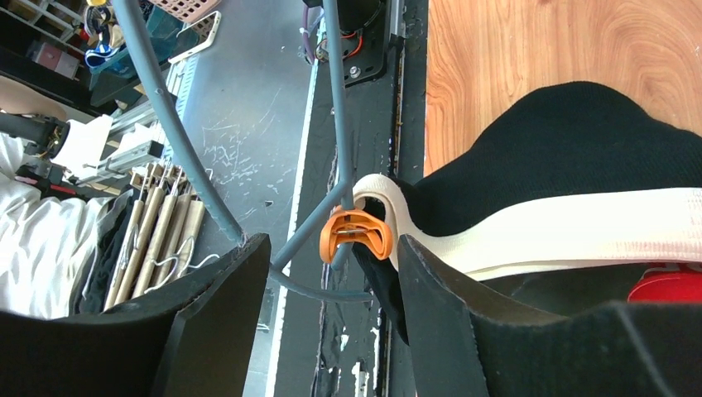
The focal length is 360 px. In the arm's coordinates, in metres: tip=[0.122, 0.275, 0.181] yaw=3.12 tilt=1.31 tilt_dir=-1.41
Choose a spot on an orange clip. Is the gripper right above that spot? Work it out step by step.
Orange clip: at (356, 236)
Going straight down, the gripper lands at: (464, 290)
Error right in the image ≈ -0.010 m
Error up in the image ≈ 0.013 m
Image right, in the arm's axes = (cos(yaw), sin(yaw)) = (cos(3.12), sin(3.12)) = (-1.000, 0.022)
Image up, in the arm's axes = (-sin(yaw), cos(yaw)) = (-0.022, -1.000)
Move = error right × image right + error up × image up = -0.010 × (-1.000, 0.022) + 0.013 × (-0.022, -1.000) = (0.010, -0.013) m
Goal = tip + move = (0.122, 0.275) + (0.010, -0.013) = (0.132, 0.262) m
Distance to move = √(0.010² + (-0.013)²) = 0.016 m
Lined up (within 0.02 m)? 0.016 < 0.02, so yes
